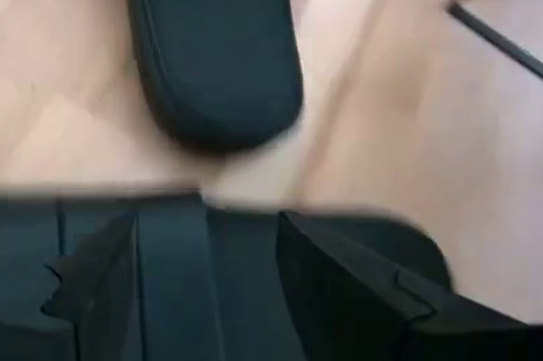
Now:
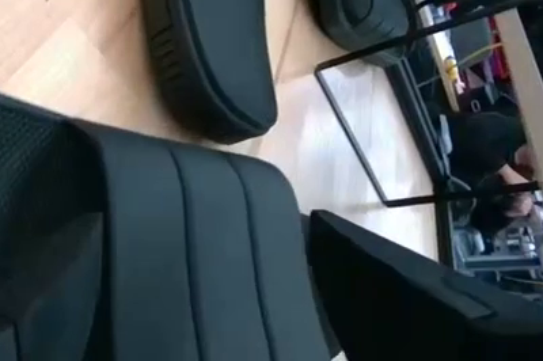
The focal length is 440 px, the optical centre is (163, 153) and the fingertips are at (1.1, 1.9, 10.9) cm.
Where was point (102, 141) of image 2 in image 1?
out of view
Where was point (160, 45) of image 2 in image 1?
[147, 87]
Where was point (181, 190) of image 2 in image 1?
[58, 245]
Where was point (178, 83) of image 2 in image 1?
[165, 117]
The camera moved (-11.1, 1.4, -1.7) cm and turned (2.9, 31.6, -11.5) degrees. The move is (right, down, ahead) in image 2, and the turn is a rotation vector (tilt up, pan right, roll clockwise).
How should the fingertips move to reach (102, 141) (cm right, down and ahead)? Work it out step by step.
Same point in image 1: out of view, so can't triangulate
Estimated depth ≈ 10.6 cm
Right of the camera = (x − centre x) × depth ÷ focal length = (102 − 163) × 10.6 ÷ 440 = -1.5 cm
Down from the camera = (y − centre y) × depth ÷ focal length = (141 − 153) × 10.6 ÷ 440 = -0.3 cm
From the fingertips = (right, down, depth) − fingertips = (-1.5, -0.3, 10.6) − (1.1, 1.9, 10.9) = (-2.6, -2.2, -0.3) cm
Between the fingers? no
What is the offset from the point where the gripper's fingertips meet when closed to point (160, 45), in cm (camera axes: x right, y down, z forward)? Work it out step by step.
Same point in image 1: (147, 87)
Lens distortion: small
Without the rotation = (147, 87) rotated by (-2.9, -31.6, 11.5) degrees = (-112, 70)
Parallax in x = -112 − 160 = -272 px
Pixels from centre = -112 − 163 = -275 px
Depth = (focal length × move right − pixels from centre × move ahead) ÷ parallax = (440 × (-11.1) − (-275) × (-1.7)) ÷ (-272) = (-4884 − 467.5) ÷ (-272) = -5351.5 ÷ (-272) = 19.7 cm
Right of the camera = (x − centre x) × depth ÷ focal length = (160 − 163) × 19.7 ÷ 440 = -0.1 cm
Down from the camera = (y − centre y) × depth ÷ focal length = (45 − 153) × 19.7 ÷ 440 = -4.8 cm
From the fingertips = (right, down, depth) − fingertips = (-0.1, -4.8, 19.7) − (1.1, 1.9, 10.9) = (-1.2, -6.7, 8.8) cm
Between the fingers? no
